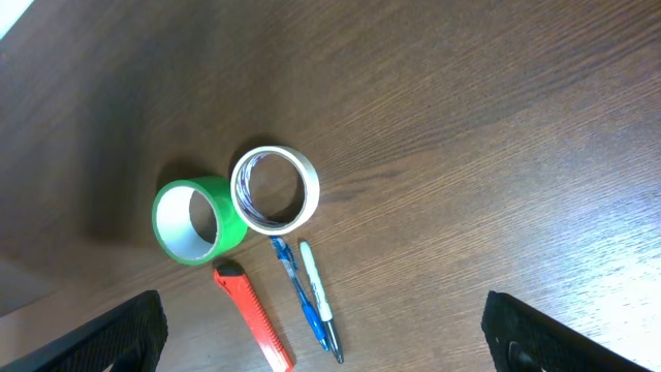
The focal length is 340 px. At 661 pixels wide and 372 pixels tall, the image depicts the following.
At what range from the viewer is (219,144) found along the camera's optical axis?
0.379 metres

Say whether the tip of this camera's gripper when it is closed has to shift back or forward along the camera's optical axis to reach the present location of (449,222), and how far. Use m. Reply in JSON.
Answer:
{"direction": "forward", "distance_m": 0.217}

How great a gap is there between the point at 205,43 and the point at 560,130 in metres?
0.359

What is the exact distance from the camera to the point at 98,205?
45.0cm

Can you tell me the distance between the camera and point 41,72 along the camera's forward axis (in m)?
0.454

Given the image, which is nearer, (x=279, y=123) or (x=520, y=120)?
(x=520, y=120)

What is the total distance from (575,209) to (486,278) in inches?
3.72

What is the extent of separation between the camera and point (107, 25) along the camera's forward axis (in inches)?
16.09

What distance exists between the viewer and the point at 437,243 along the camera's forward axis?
317 mm

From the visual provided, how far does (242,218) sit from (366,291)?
15.1 centimetres

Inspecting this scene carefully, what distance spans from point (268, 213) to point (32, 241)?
409mm

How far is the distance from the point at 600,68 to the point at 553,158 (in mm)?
76

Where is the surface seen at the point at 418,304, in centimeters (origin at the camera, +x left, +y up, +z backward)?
(-9.0, -11.8, -33.0)

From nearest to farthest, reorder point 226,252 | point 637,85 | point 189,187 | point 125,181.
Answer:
point 637,85 < point 189,187 < point 226,252 < point 125,181

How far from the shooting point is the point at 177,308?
42.9 centimetres

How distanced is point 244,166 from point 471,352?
0.955ft

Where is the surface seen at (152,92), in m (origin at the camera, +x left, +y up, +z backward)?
(0.210, 0.111, -0.400)

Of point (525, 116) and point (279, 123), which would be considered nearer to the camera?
point (525, 116)

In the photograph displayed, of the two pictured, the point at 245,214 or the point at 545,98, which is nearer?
the point at 545,98

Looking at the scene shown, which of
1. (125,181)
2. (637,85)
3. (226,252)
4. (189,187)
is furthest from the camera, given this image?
(125,181)

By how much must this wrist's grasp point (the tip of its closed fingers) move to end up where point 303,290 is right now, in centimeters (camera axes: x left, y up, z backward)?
(2.6, -8.0, -27.0)

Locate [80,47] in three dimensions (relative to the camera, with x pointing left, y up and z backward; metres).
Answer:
(0.318, 0.177, -0.427)

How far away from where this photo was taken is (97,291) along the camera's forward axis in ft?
1.548

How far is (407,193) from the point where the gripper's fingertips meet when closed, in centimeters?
24.0

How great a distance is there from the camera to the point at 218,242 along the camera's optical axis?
334mm

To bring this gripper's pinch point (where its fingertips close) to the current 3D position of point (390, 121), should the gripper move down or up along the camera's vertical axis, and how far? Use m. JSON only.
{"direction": "up", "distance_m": 0.095}

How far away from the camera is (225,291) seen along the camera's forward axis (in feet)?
1.315
